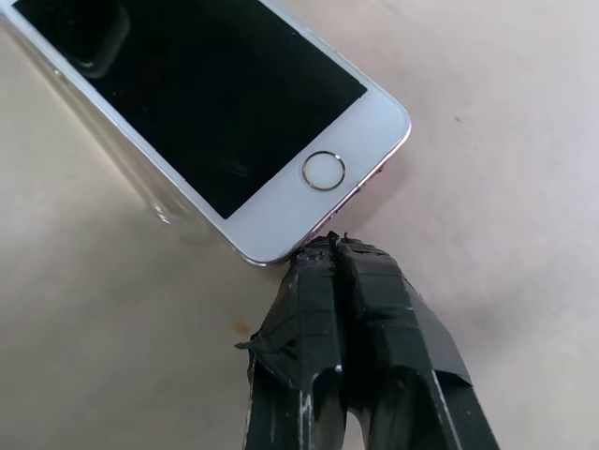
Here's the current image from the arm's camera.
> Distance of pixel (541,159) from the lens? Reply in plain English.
Pixel (541,159) has a depth from the camera of 116 millimeters.
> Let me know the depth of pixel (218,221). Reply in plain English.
Pixel (218,221) appears at a camera distance of 91 millimeters.
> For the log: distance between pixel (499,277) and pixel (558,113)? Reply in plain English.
The distance separating pixel (499,277) and pixel (558,113) is roughly 62 millimeters.
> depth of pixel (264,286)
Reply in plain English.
The range from the camera to pixel (264,286) is 102 millimeters.
